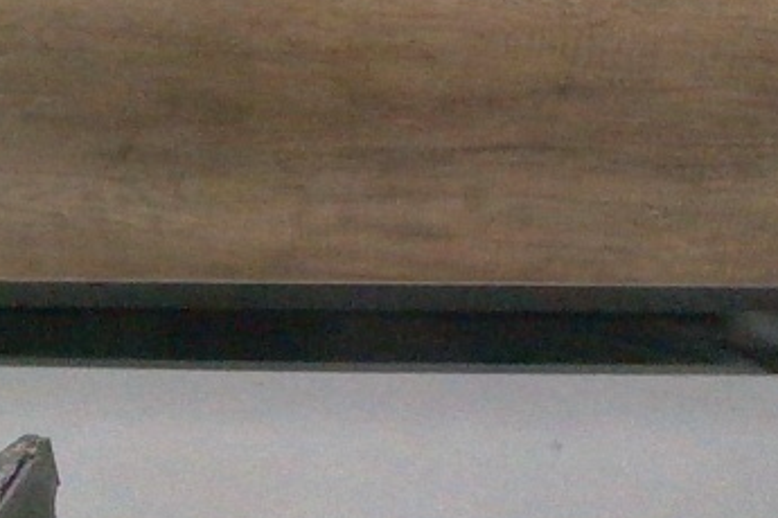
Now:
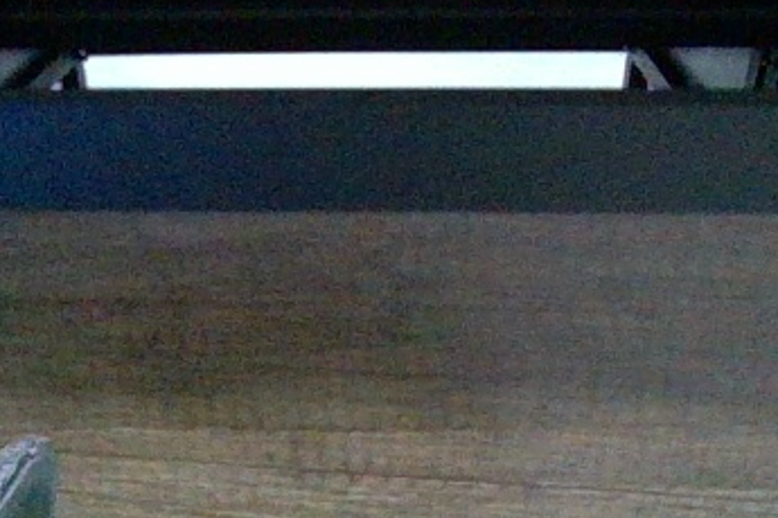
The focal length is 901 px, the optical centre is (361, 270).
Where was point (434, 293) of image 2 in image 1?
moved
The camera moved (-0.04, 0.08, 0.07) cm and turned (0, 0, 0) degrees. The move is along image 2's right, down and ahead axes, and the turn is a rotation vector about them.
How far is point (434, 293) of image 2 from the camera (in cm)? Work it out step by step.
In image 1: it moved, so can't triangulate
Depth by eye: about 24.4 cm
